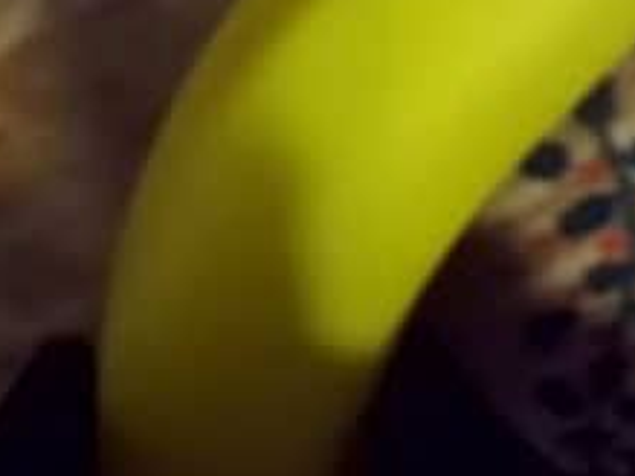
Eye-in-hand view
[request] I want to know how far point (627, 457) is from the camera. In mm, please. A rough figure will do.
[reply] 157 mm
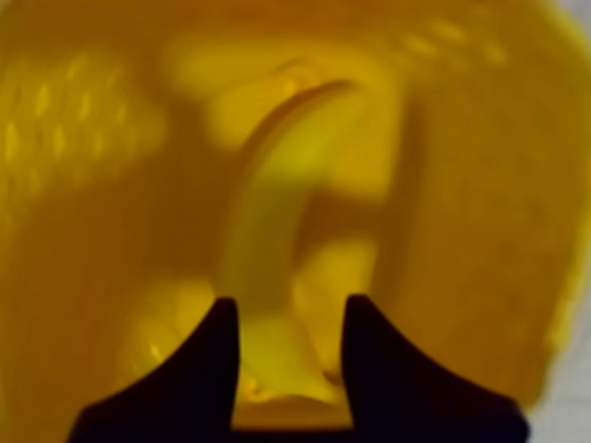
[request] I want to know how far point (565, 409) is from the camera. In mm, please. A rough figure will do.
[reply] 237 mm
